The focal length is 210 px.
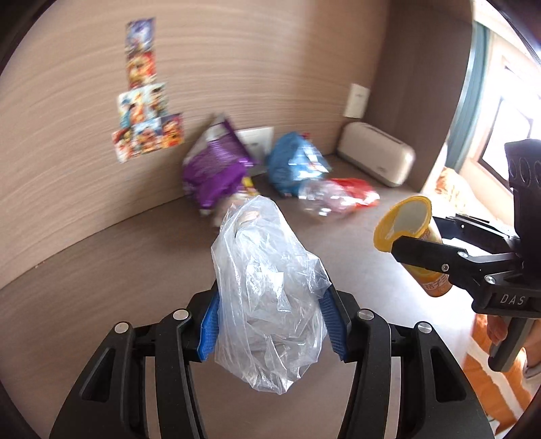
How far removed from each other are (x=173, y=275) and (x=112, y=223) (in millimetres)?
122

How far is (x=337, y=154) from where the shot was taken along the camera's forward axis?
45.8cm

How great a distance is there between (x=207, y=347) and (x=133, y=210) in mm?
228

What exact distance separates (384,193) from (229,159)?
1.014 ft

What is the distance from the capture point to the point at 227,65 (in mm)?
187

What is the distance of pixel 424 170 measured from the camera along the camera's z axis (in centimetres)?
38.4

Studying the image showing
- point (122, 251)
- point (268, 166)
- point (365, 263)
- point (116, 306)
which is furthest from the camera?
point (268, 166)

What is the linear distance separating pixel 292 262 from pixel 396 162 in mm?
378

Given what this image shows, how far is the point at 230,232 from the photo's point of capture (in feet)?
0.331

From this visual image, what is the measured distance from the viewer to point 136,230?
0.215 meters

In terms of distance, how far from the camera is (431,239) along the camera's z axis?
11.5cm

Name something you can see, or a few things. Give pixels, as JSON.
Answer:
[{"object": "crumpled clear plastic bag", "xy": [267, 290]}, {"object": "orange patterned floor", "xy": [487, 382]}]

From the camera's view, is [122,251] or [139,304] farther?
[122,251]

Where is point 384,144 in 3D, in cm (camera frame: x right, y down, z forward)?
(23.5, -16.9, 35.9)

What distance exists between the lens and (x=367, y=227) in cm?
28.1

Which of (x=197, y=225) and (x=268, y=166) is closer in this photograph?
(x=197, y=225)

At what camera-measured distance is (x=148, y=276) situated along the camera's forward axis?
0.177 metres

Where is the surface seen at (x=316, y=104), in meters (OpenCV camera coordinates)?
(0.081, -0.218, 0.322)
